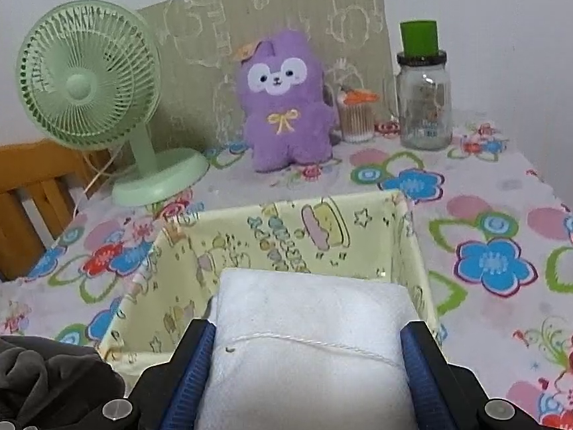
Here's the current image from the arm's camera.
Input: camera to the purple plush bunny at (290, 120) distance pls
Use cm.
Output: 58.2cm
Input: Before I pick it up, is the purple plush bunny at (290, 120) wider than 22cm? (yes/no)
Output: No
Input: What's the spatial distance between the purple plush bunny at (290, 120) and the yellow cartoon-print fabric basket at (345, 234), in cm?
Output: 30.3cm
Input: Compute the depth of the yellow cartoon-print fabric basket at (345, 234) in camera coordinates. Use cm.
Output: 33.2cm
